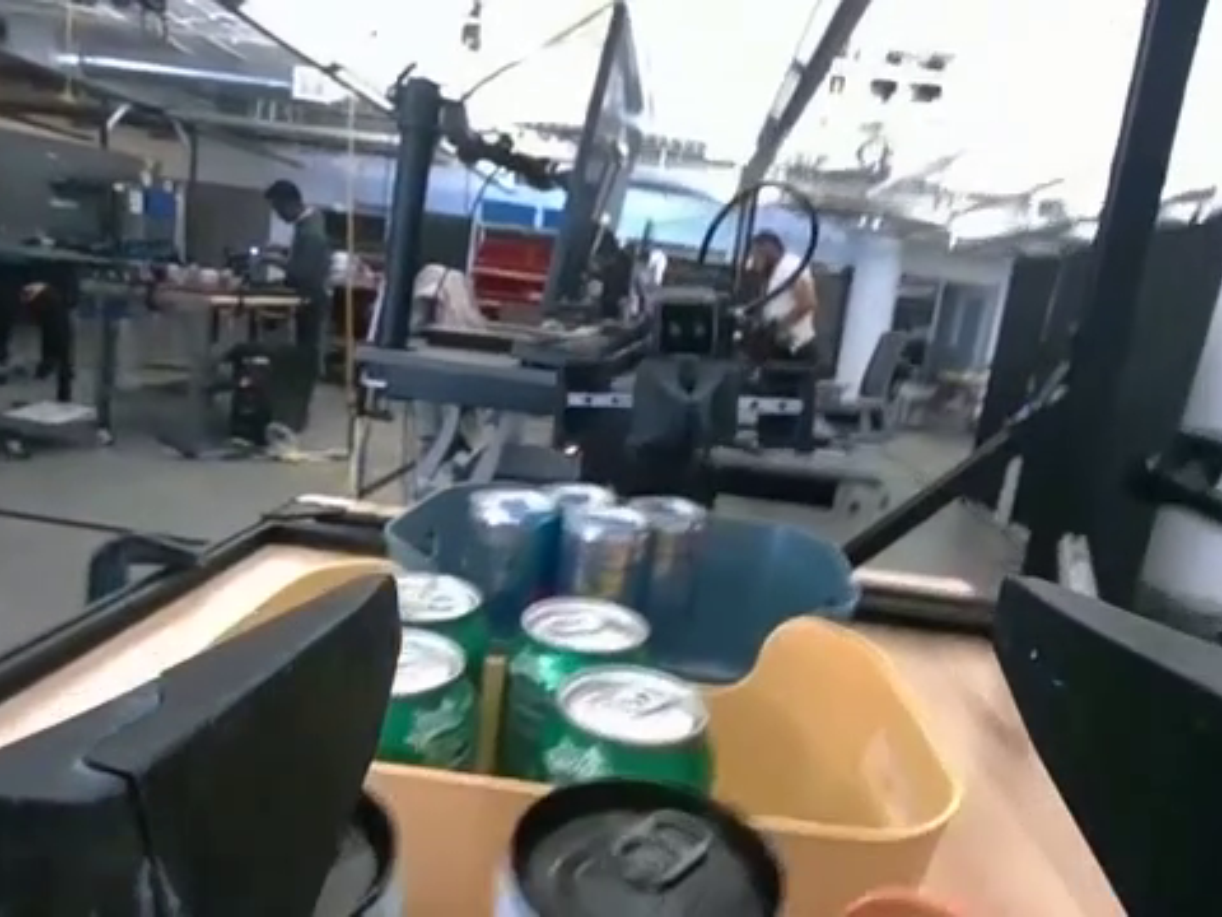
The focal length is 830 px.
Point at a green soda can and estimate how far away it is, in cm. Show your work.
Position in the image: (444, 607)
Edge pixels: (401, 574), (488, 648)
Apparent size = √((488 - 401)² + (648 - 574)²) = 114 px
Physical size ≈ 5.1 cm
Distance = focal length × physical size / apparent size = 830 × 5.1 / 114 = 37.1 cm
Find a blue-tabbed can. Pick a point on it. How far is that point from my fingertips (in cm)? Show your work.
Where the fingertips would meet: at (704, 610), depth ≈ 11.0 cm
Blue-tabbed can: at (607, 531), depth ≈ 47.8 cm
Forward = object depth - fingertip depth = 47.8 - 11.0 = 36.8 cm
Right of the fingertips ≈ -2.2 cm
Down from the fingertips ≈ 1.8 cm
Straight-line distance = √(forward² + right² + down²) = √(36.8² + (-2.2)² + 1.8²) = 36.9 cm
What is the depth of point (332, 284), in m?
4.505
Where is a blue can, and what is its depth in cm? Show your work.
Position in the image: (510, 551)
Edge pixels: (462, 558), (556, 568)
Apparent size = √((556 - 462)² + (568 - 558)²) = 95 px
Physical size ≈ 5.7 cm
Distance = focal length × physical size / apparent size = 830 × 5.7 / 95 = 49.8 cm
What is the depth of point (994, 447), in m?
0.765
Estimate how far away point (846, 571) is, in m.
0.501
